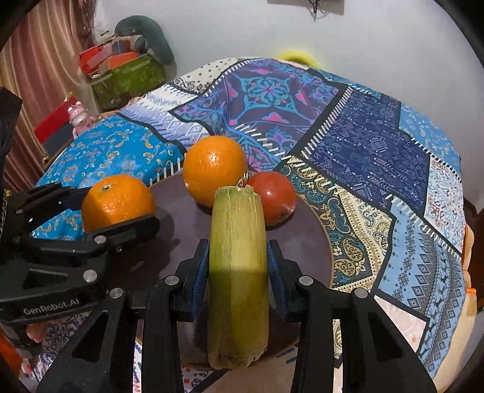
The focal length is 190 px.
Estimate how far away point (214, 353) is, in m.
0.076
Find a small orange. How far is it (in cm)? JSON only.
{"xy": [215, 163], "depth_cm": 15.2}
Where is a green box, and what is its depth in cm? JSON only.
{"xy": [142, 74], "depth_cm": 97.6}
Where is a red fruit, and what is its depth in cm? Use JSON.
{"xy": [278, 194], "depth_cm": 15.2}
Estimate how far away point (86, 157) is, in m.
0.191
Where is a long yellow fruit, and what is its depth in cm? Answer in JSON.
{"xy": [237, 258], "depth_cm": 9.5}
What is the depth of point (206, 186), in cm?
15.3
